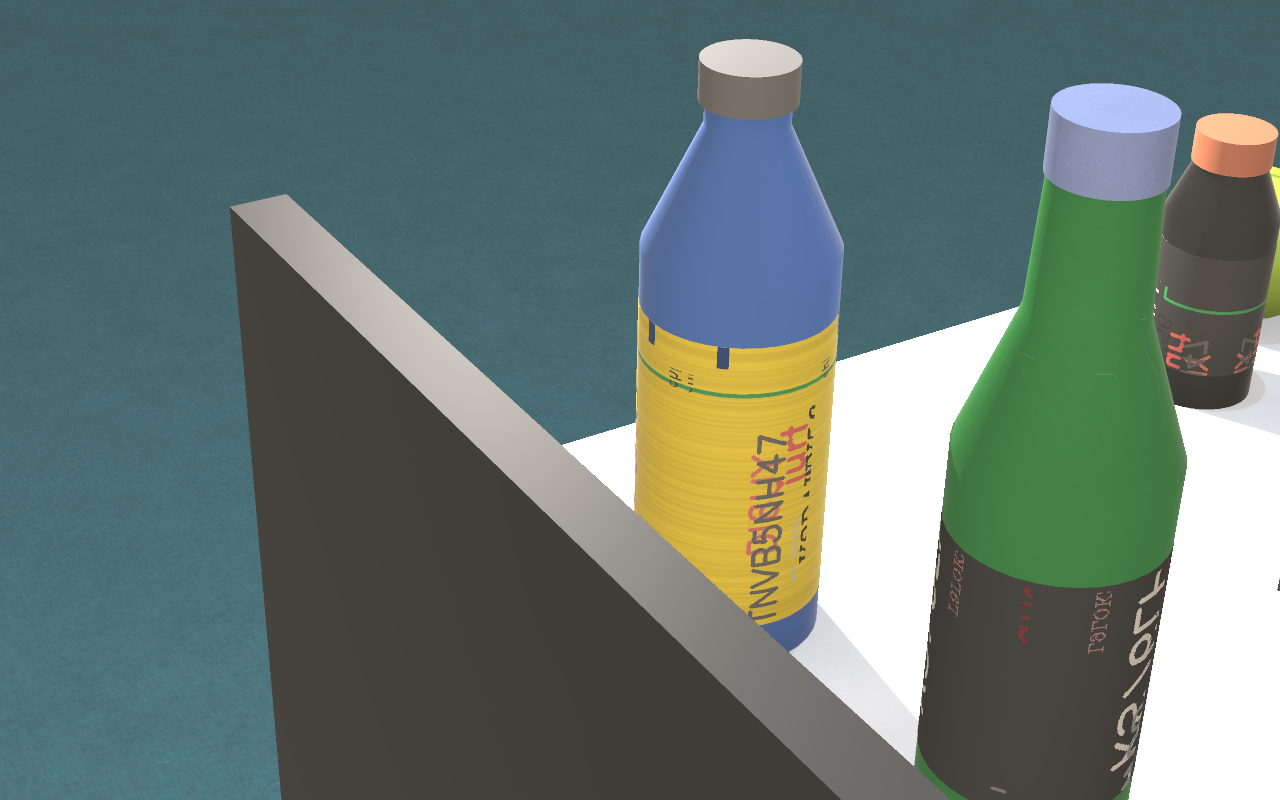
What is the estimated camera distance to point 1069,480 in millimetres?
517

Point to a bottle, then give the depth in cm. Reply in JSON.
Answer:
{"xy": [1217, 261], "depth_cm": 80.2}

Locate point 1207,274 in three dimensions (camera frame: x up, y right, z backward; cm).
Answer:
(4.8, 21.5, -80.6)

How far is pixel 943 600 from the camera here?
55.9 cm

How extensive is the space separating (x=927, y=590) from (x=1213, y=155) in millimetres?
205

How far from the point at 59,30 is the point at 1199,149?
312.5 centimetres

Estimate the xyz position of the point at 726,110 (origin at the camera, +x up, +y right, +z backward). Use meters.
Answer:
(0.083, 0.025, -0.609)

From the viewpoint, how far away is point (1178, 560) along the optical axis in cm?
74.4

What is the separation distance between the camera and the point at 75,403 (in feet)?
8.41

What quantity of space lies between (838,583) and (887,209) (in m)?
2.39

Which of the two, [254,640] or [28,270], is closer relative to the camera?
[254,640]

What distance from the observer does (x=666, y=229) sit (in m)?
0.63

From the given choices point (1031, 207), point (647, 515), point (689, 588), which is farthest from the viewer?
point (1031, 207)

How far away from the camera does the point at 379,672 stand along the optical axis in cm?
68.5

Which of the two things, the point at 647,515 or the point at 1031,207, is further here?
the point at 1031,207

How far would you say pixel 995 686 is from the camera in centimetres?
55.1

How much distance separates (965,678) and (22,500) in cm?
198.0

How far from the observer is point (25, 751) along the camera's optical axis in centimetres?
200.9
